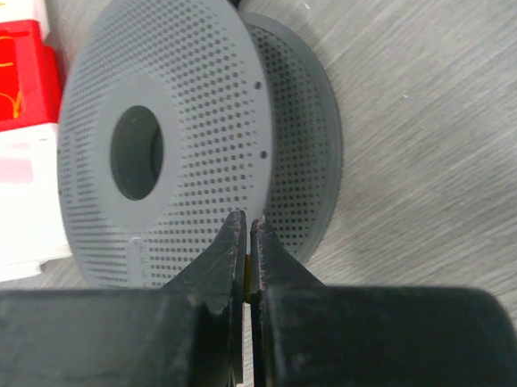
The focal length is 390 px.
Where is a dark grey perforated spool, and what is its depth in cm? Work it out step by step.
Location: (303, 194)
Edge pixels: (285, 27), (312, 252)
Size in the image = sqrt((312 - 285)**2 + (252 - 27)**2) = 227 px
True size ~ 13.4 cm
Depth = focal length * true size / size in the image = 390 * 13.4 / 227 = 23.0 cm
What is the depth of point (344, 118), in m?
0.212
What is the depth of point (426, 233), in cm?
18.4
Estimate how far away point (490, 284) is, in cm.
16.7
